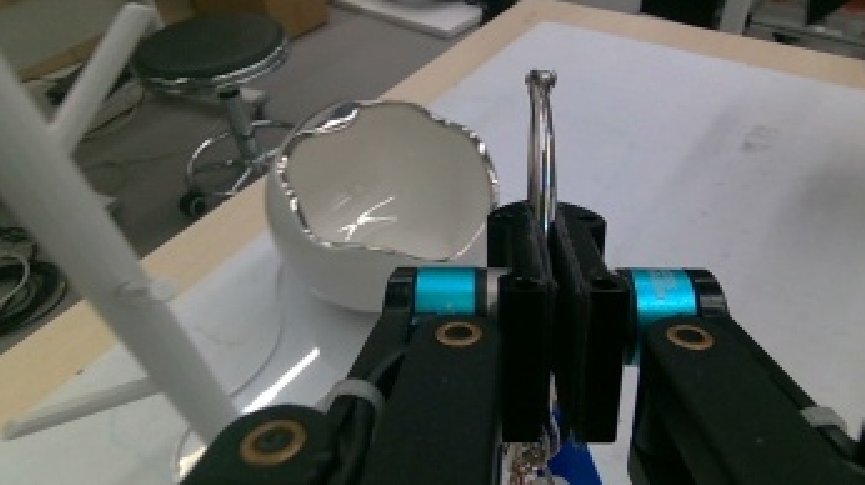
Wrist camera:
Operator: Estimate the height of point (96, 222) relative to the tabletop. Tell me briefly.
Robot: Relative to the tabletop, the height of point (96, 222) is 167 mm.
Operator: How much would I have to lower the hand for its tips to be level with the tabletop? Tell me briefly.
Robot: To bring its tips level with the tabletop, the hand must descend 198 mm.
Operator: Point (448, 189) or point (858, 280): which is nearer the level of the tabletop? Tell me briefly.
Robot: Of point (448, 189) and point (858, 280), point (858, 280) is lower.
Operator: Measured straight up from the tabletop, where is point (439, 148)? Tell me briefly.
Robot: Point (439, 148) is 77 mm above the tabletop.
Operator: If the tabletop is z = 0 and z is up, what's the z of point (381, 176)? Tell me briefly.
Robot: Relative to the tabletop, the height of point (381, 176) is 60 mm.
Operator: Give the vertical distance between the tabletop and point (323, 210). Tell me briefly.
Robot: Measured up from the tabletop, point (323, 210) is at 63 mm.
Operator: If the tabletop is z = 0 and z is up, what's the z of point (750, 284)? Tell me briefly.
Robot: Relative to the tabletop, the height of point (750, 284) is 0 mm.
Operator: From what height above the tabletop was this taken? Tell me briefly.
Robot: The camera is 279 mm above the tabletop.
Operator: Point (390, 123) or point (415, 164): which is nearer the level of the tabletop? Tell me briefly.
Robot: The one that's lower is point (415, 164).
